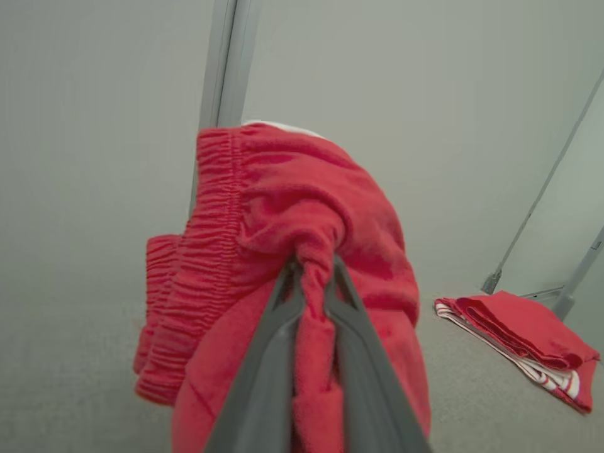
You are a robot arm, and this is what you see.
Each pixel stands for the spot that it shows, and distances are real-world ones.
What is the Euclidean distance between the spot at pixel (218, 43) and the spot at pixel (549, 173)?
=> 110.1 centimeters
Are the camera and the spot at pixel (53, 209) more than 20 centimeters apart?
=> yes
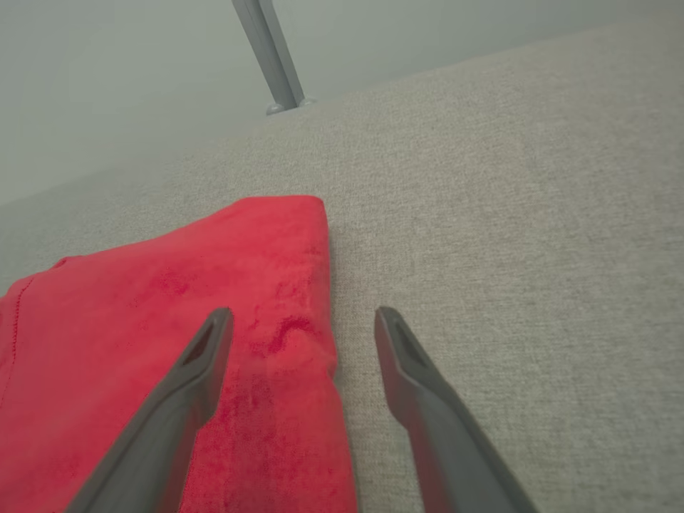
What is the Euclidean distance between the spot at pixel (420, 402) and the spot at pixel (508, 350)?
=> 7.9 centimeters
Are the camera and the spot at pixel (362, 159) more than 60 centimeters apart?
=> no
